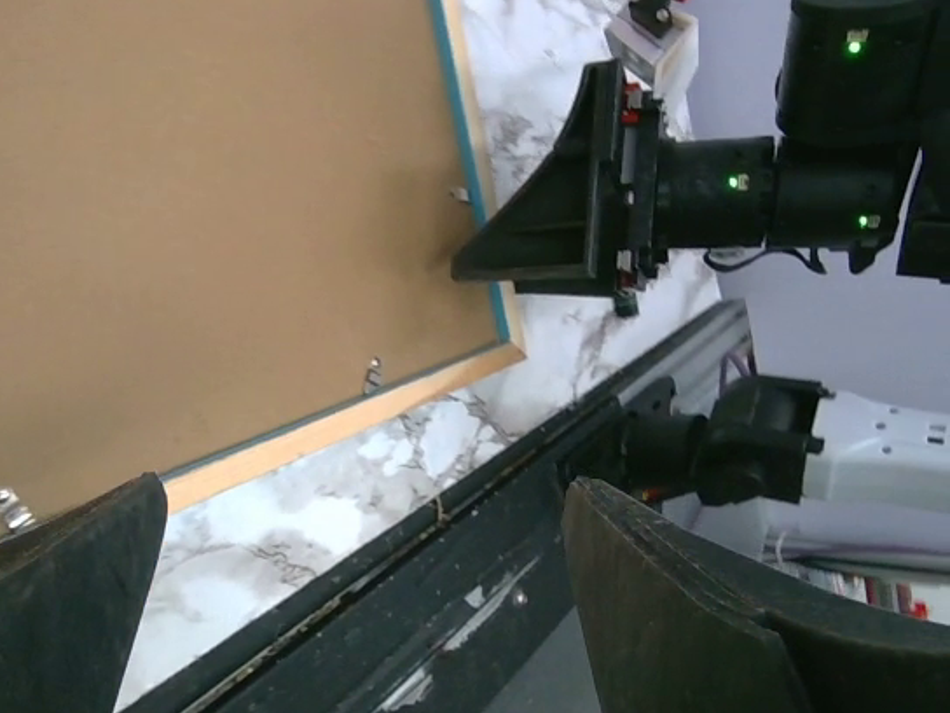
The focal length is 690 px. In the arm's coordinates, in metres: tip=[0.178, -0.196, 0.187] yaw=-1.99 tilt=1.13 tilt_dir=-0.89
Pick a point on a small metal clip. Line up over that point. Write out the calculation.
Small metal clip: at (13, 514)
Going straight down, the gripper lands at: (80, 478)
Offset right in the image ≈ -0.024 m
Offset up in the image ≈ -0.013 m
Image right, in the arm's axes = (cos(yaw), sin(yaw)) = (cos(-1.99), sin(-1.99)) = (-0.407, -0.913)
Image up, in the arm's axes = (-sin(yaw), cos(yaw)) = (0.913, -0.407)
Move = offset right * image right + offset up * image up = -0.024 * (-0.407, -0.913) + (-0.013) * (0.913, -0.407) = (-0.002, 0.027) m
Target = tip + move = (0.178, -0.196) + (-0.002, 0.027) = (0.176, -0.169) m
Distance to move = sqrt((-0.002)^2 + 0.027^2) = 0.027 m
Lined up already (within 0.02 m)? 0.027 >= 0.02, so no
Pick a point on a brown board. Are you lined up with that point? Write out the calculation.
Brown board: at (140, 217)
Going straight down, the gripper lands at: (80, 478)
Offset right in the image ≈ 0.021 m
Offset up in the image ≈ 0.112 m
Image right, in the arm's axes = (cos(yaw), sin(yaw)) = (cos(-1.99), sin(-1.99)) = (-0.407, -0.913)
Image up, in the arm's axes = (-sin(yaw), cos(yaw)) = (0.913, -0.407)
Move = offset right * image right + offset up * image up = 0.021 * (-0.407, -0.913) + 0.112 * (0.913, -0.407) = (0.094, -0.065) m
Target = tip + move = (0.178, -0.196) + (0.094, -0.065) = (0.272, -0.261) m
Distance to move = sqrt(0.094^2 + (-0.065)^2) = 0.114 m
Lined up (within 0.02 m)? 0.114 >= 0.02, so no
